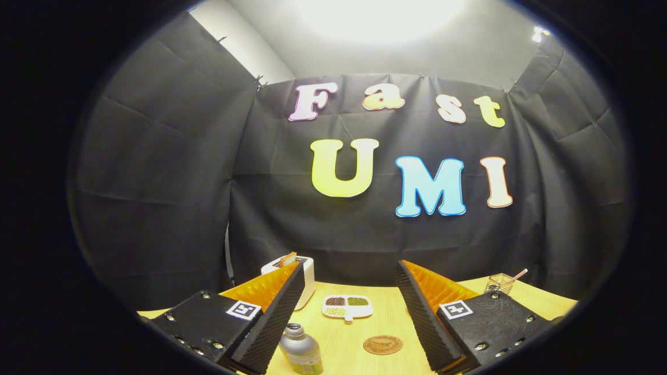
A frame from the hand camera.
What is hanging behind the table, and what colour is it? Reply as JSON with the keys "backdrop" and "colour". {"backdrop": "cloth curtain", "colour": "black"}
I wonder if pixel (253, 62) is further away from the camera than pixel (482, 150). Yep.
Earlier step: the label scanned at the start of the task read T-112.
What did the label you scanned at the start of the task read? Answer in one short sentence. The label read T-112.
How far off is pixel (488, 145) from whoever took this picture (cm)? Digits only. 72.8
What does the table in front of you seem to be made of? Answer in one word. Wood
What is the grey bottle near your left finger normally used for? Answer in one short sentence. It is normally used for holding and pouring out its contents.
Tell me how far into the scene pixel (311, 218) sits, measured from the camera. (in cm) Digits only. 81.3
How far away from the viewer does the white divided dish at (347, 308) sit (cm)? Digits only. 46.7
